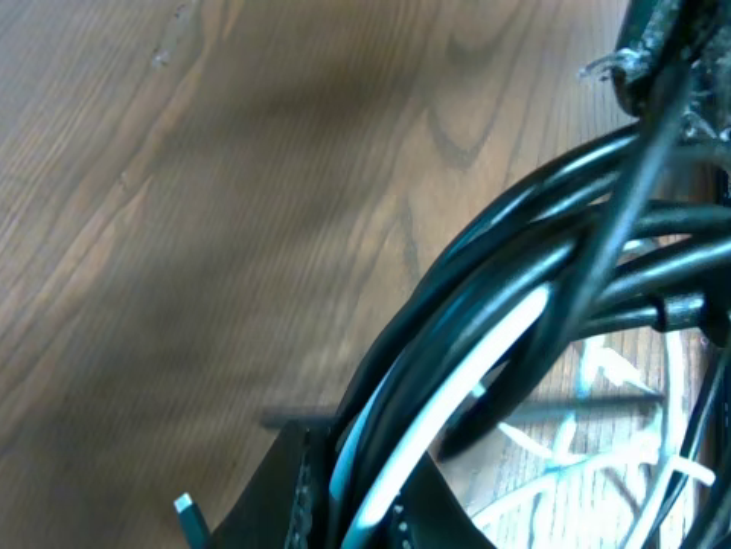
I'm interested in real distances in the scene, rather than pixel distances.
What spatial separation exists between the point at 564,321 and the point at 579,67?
395 mm

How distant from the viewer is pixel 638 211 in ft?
0.23

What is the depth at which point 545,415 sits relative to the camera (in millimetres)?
289

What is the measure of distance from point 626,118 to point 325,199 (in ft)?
0.78

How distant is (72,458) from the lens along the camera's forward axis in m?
0.28

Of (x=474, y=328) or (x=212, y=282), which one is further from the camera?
(x=212, y=282)

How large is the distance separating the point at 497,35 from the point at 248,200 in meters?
0.25

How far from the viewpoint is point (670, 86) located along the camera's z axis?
7.3 centimetres

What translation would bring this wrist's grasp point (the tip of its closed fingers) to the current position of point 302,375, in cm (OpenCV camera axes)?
(-3.5, 2.7, 20.3)

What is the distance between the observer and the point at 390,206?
1.132 ft

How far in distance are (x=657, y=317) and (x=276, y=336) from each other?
10.05 inches

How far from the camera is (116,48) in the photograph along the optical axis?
408 millimetres

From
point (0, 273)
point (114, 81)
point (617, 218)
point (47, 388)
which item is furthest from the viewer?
point (114, 81)

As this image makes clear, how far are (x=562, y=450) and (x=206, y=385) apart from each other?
211mm

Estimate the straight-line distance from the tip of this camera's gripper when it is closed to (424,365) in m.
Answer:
0.03

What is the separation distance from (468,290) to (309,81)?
358 millimetres

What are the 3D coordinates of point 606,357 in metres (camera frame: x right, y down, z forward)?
(0.146, 0.050, 0.302)

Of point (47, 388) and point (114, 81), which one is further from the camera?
point (114, 81)

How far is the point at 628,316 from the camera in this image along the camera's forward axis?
0.08 meters

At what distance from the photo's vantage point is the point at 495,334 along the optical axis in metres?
0.07

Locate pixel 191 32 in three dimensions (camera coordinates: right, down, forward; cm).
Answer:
(-14.9, -20.5, 41.4)

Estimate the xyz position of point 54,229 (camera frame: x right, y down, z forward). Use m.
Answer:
(-0.219, -0.031, 0.338)

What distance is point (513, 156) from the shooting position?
36.2 cm

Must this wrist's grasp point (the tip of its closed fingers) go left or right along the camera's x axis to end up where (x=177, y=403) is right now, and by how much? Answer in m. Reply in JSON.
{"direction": "left", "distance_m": 0.109}

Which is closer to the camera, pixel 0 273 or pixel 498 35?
pixel 0 273

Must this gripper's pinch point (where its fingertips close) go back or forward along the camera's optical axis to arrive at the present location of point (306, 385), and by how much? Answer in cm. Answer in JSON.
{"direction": "forward", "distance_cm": 20.1}

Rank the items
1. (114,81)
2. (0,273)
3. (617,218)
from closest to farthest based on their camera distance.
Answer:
(617,218) → (0,273) → (114,81)
